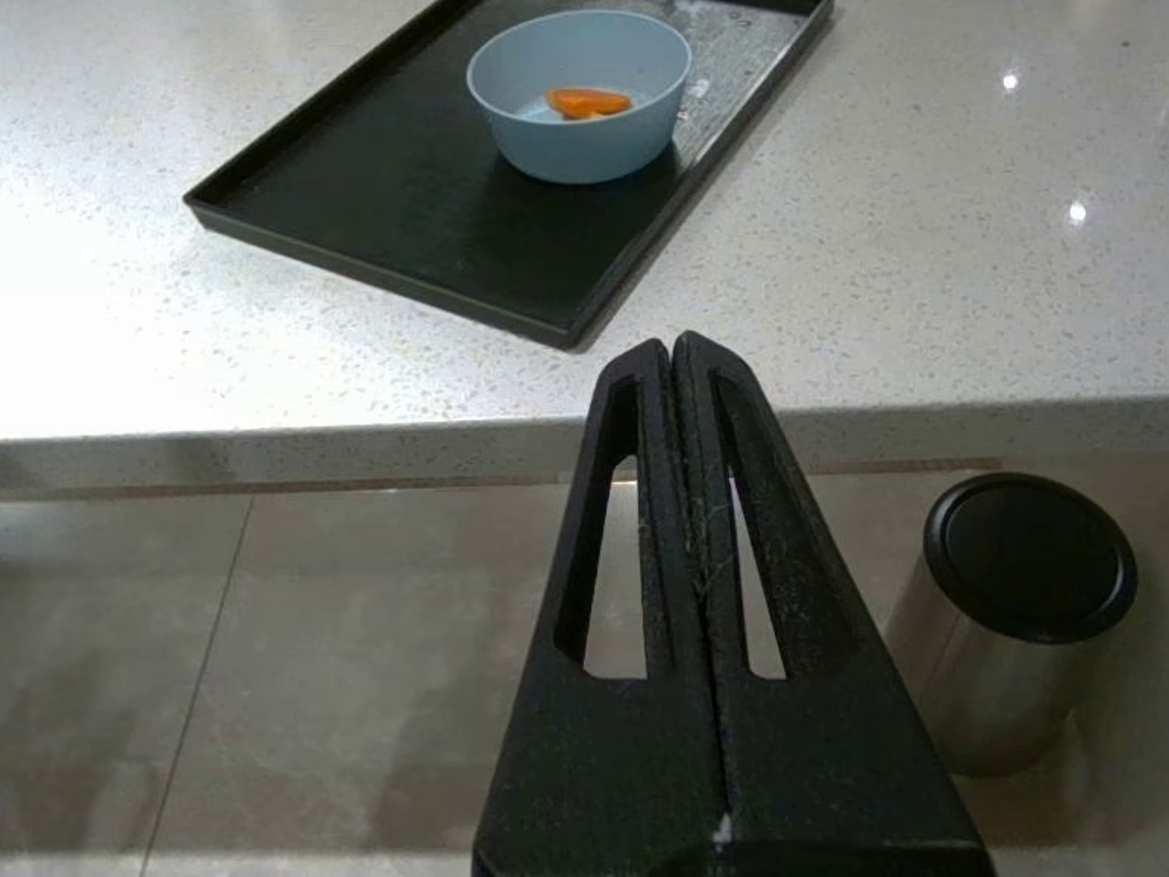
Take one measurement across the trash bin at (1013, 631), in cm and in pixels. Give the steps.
Physical size ≈ 19.0 cm
Edge pixels: (914, 575), (1089, 674)
Size in pixels = √((1089 - 914)² + (674 - 575)²) = 201 px
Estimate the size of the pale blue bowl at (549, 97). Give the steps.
Physical size ≈ 11.7 cm
Edge pixels: (472, 97), (683, 97)
Size in pixels = 683 - 472 = 211 px
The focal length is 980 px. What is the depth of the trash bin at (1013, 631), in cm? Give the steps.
Depth = focal length · physical size / size in pixels = 980 · 19.0 / 201 = 92.6 cm
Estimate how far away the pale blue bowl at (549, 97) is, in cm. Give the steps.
Depth = focal length · physical size / size in pixels = 980 · 11.7 / 211 = 54.3 cm
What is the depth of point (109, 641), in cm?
133.3
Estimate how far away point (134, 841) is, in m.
1.145
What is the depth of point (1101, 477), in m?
1.073
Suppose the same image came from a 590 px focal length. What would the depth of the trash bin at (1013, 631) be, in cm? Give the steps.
Depth = focal length · physical size / size in pixels = 590 · 19.0 / 201 = 55.8 cm
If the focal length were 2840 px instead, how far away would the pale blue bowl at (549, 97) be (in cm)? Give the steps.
Depth = focal length · physical size / size in pixels = 2840 · 11.7 / 211 = 157.5 cm
